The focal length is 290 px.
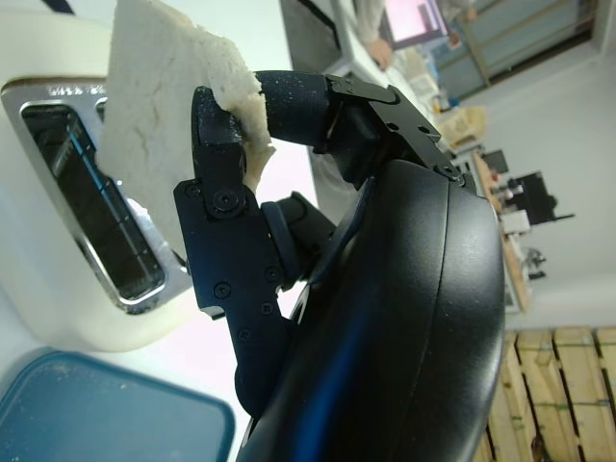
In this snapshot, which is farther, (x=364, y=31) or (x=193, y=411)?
(x=364, y=31)

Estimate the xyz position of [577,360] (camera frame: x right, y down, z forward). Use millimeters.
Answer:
(2364, 1133, 2361)

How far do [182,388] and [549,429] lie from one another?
3.503m

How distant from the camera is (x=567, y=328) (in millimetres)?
2598

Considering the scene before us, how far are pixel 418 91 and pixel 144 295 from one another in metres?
1.824

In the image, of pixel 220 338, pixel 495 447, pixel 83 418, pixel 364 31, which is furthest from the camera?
pixel 495 447

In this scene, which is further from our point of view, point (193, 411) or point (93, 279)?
point (193, 411)

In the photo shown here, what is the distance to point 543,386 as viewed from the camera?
2.482 metres

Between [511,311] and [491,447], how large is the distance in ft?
4.111

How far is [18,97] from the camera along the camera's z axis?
0.171 metres

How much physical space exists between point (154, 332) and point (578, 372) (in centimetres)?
347.0

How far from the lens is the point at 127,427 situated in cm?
29.3

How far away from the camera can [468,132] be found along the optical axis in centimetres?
179.7

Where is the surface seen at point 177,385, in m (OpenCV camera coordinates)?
(-0.138, 0.186, 0.336)

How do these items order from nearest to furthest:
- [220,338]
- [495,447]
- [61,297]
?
[61,297] → [220,338] → [495,447]

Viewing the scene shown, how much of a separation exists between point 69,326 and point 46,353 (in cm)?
16.7

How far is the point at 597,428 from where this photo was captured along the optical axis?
220.8cm

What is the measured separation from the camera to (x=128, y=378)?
1.000ft

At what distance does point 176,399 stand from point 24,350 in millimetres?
158

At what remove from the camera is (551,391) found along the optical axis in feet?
8.000

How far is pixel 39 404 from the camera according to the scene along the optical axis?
0.825 feet

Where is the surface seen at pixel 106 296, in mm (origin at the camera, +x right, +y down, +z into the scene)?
(-115, 43, 174)

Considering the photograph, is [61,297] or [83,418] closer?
[61,297]
